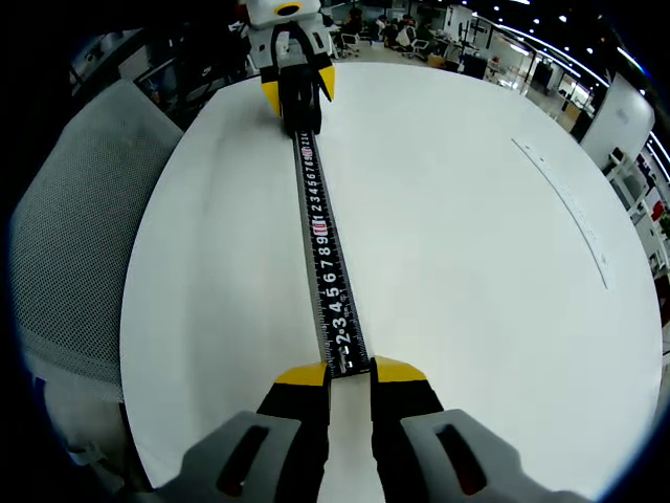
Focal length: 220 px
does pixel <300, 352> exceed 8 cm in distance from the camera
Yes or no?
Yes.
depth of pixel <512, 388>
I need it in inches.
4.4 in or so.
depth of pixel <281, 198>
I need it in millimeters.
193 mm or so.
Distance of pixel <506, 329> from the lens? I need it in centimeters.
Looks like 13.4 cm.
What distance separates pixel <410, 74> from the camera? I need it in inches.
Somewhere near 15.9 in.
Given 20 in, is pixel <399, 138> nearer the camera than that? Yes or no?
Yes.
